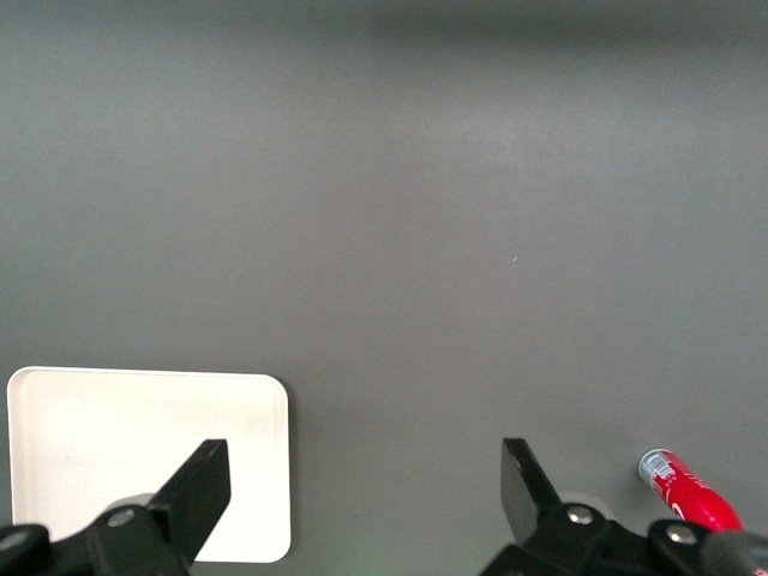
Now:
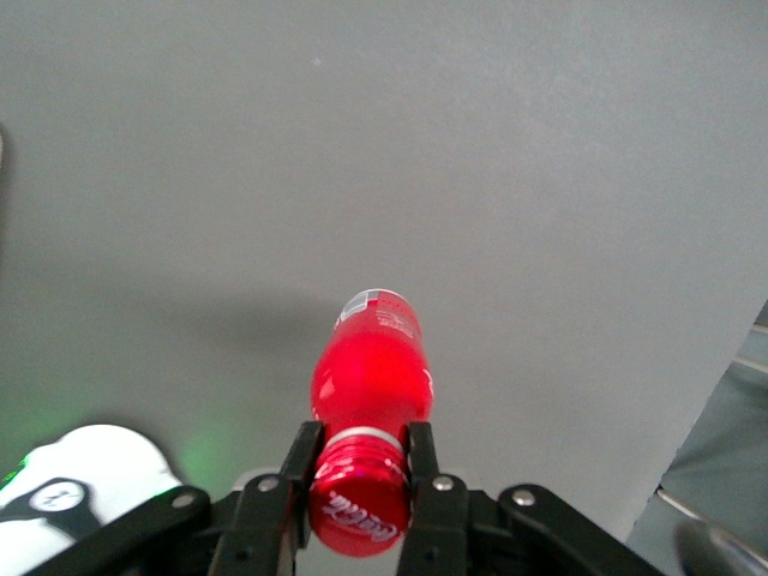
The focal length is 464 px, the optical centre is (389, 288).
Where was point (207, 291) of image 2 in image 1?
[459, 462]
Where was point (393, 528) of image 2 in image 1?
moved
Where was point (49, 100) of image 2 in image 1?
[306, 349]
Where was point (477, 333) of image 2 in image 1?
[704, 432]
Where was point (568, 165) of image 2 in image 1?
[742, 266]
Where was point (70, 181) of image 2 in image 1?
[332, 406]
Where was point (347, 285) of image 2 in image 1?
[577, 423]
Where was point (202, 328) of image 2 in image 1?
[462, 495]
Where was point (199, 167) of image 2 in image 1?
[432, 365]
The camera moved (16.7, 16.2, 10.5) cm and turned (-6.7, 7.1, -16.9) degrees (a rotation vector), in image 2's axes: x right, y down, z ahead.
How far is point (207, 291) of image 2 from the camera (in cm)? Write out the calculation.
Match in image 1: (459, 462)
Lens distortion: small
With the camera's turn undone = (459, 462) rotated by (6.7, -7.1, 16.9) degrees = (357, 406)
Parallax in x = 357 - 207 = 150 px
Pixels from centre = 357 - 389 = -32 px
Depth = (focal length × move right - pixels from centre × move ahead) / parallax = (464 × 16.7 - (-32) × 10.5) / 150 = (7748.8 - (-336)) / 150 = 8084.8 / 150 = 53.9 cm
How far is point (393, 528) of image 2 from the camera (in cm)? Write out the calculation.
Match in image 1: it moved, so can't triangulate
Depth ≈ 12.0 cm
